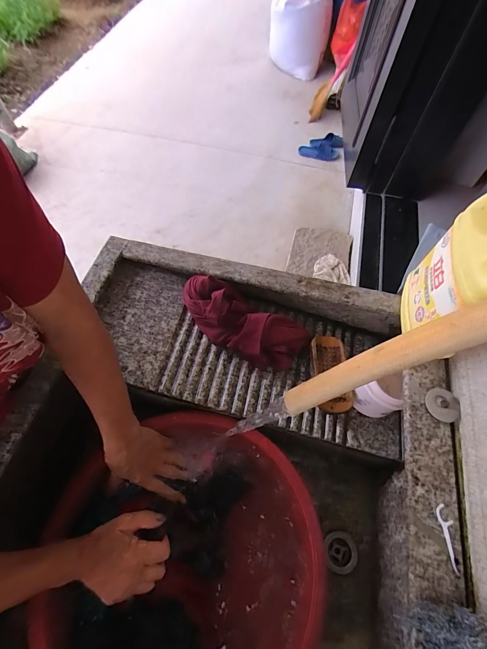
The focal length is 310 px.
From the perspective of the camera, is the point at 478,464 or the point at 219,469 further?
the point at 219,469

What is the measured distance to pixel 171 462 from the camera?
1.644 feet

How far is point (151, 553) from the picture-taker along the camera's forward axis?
1.325 feet

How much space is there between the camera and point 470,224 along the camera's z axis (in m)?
0.375

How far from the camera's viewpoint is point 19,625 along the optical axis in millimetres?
461

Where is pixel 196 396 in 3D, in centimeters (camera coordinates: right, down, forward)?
(-7.4, 11.4, 49.3)

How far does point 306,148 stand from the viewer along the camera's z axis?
1.970 m

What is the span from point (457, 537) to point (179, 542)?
0.356 meters

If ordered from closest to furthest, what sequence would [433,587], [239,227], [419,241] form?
[433,587] < [419,241] < [239,227]

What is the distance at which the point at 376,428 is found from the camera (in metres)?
0.523

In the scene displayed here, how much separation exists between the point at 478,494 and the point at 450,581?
9.9 cm

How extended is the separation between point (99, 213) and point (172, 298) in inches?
58.87

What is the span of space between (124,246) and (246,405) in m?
0.350

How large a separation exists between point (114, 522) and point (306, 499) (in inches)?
10.61

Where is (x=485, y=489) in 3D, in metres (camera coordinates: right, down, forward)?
(0.271, 0.185, 0.348)

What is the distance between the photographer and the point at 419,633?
0.323 meters

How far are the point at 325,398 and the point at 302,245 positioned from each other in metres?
1.254

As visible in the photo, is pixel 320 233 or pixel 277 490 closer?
pixel 277 490

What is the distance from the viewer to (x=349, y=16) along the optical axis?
1.969 m

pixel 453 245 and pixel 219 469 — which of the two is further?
pixel 219 469

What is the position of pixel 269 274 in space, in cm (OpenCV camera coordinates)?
(4.6, -8.7, 53.7)

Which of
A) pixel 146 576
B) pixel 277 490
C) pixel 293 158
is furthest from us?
pixel 293 158

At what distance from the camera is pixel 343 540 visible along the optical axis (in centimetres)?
54.2
